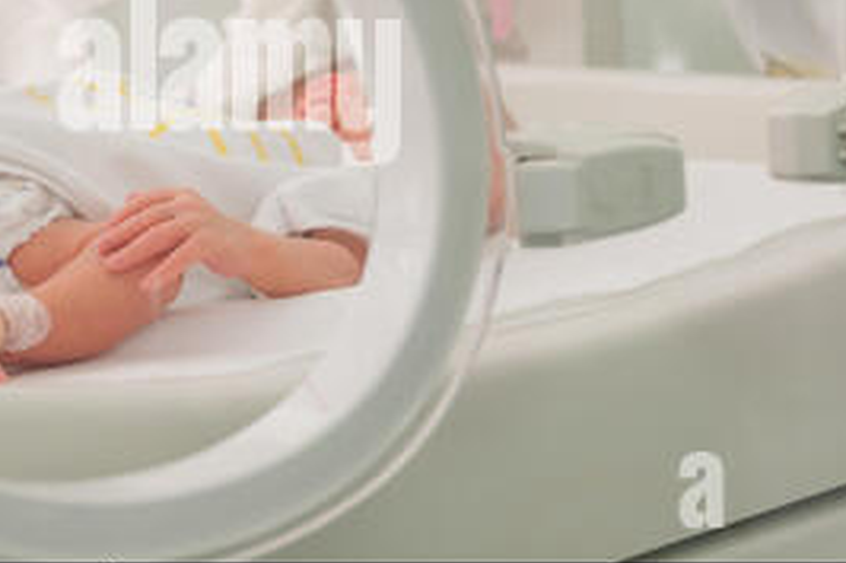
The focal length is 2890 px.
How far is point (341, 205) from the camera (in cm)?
84.8
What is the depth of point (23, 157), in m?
0.839
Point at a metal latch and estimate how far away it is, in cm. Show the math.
Pixel: (593, 182)
Edge pixels: (516, 186), (685, 176)
Span in pixels = sqrt((685 - 516)^2 + (186 - 176)^2) = 169 px
True span ≈ 4.5 cm
Distance = focal length * true span / span in pixels = 2890 * 4.5 / 169 = 77.0 cm
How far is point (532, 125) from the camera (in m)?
0.773
